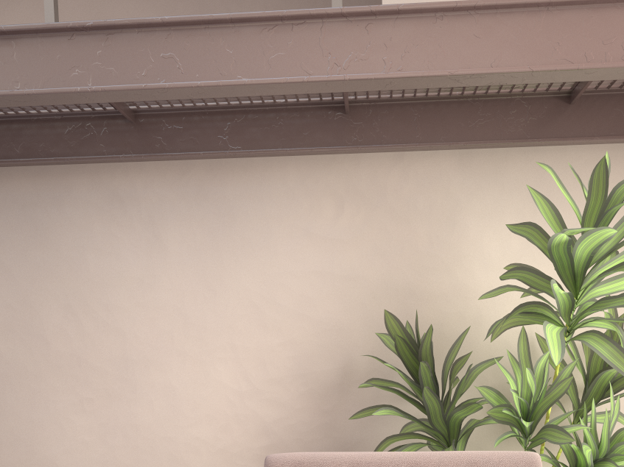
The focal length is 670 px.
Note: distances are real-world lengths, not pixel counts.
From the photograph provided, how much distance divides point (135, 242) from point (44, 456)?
100cm

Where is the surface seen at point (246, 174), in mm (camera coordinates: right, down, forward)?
(-266, -227, 2879)

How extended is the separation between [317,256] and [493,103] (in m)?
0.91

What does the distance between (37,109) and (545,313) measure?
213cm

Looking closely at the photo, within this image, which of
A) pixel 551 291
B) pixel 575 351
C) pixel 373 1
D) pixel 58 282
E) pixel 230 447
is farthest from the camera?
pixel 373 1

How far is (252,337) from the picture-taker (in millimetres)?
2768

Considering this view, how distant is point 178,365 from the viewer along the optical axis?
2775 millimetres

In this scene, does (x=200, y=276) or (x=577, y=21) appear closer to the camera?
(x=577, y=21)

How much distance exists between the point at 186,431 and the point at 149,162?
1.12m

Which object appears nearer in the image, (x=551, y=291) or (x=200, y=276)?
(x=551, y=291)

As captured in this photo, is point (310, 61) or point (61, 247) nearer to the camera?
point (310, 61)

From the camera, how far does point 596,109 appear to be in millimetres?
2779

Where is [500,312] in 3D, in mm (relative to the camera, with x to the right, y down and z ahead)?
(761, 310, 2693)

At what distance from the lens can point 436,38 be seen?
7.07ft

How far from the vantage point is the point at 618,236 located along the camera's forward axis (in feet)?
6.90

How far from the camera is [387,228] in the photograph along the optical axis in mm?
2792

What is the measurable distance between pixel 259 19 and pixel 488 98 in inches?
41.5

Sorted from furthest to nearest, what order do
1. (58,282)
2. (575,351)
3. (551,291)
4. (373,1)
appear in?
(373,1)
(58,282)
(575,351)
(551,291)

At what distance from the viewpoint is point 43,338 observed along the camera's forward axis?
9.33 ft

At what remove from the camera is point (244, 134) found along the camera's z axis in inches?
114

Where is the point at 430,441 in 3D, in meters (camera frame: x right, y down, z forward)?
(0.45, 0.77, 2.42)

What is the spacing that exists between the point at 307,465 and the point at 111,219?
5.06 feet

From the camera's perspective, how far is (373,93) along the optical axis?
9.18 ft
